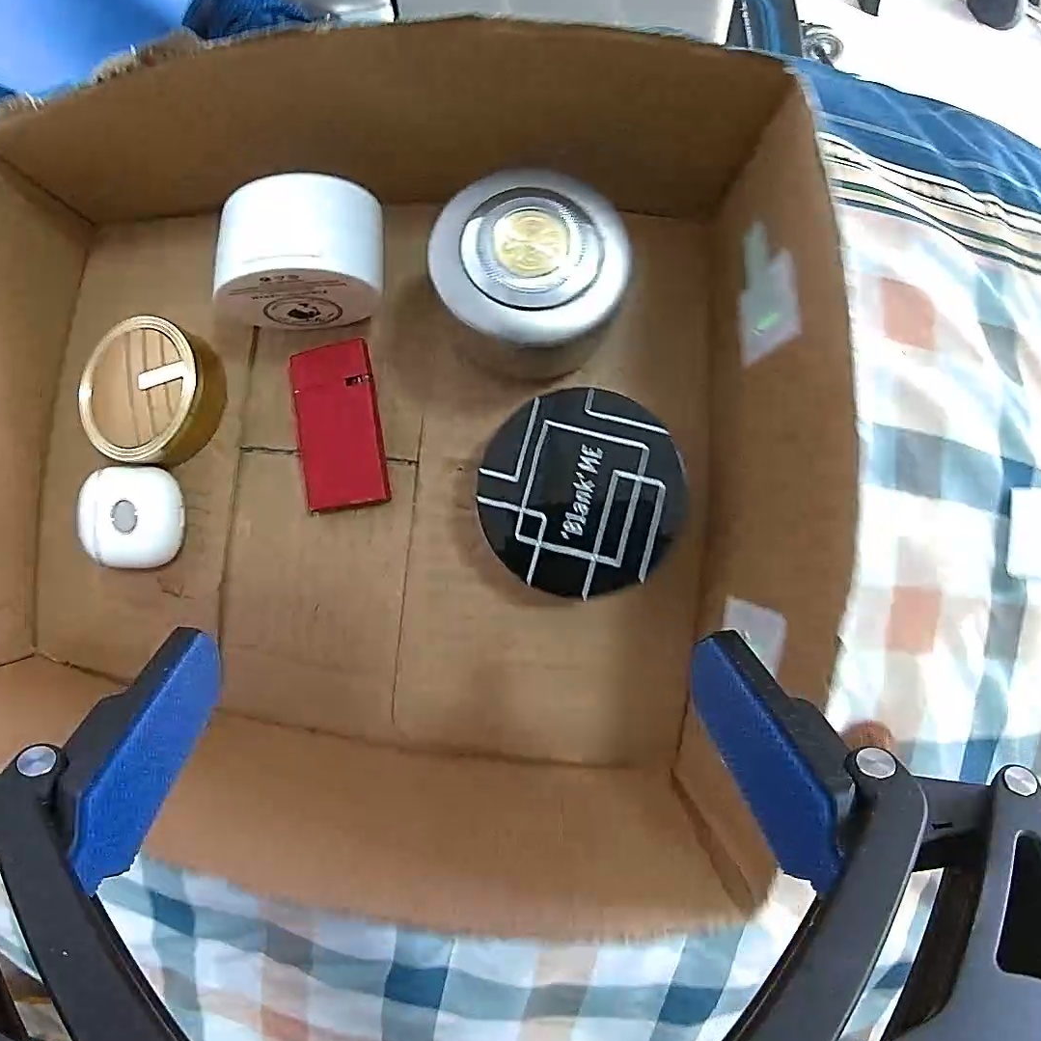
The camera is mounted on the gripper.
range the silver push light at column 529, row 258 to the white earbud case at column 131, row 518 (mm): 187
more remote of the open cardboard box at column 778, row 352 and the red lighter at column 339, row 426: red lighter
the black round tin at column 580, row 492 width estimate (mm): 73
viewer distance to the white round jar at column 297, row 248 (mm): 187
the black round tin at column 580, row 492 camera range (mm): 199
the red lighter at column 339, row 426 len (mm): 69
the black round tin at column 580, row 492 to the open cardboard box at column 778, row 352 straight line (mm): 82
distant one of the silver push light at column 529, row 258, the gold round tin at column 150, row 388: gold round tin
